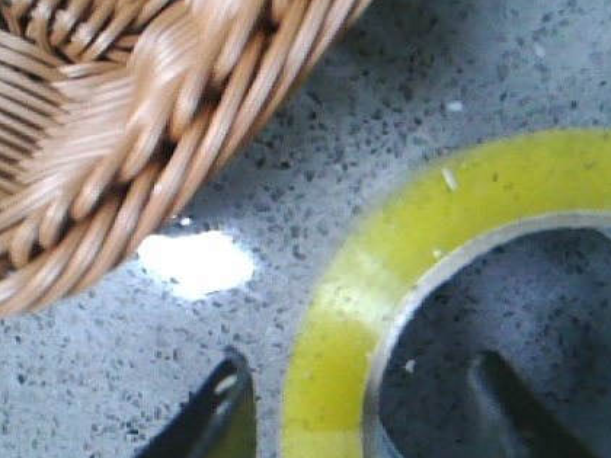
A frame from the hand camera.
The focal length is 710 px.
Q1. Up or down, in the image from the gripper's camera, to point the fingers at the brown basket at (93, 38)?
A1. up

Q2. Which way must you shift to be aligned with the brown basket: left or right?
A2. left

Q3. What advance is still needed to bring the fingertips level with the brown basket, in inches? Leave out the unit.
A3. 2.6

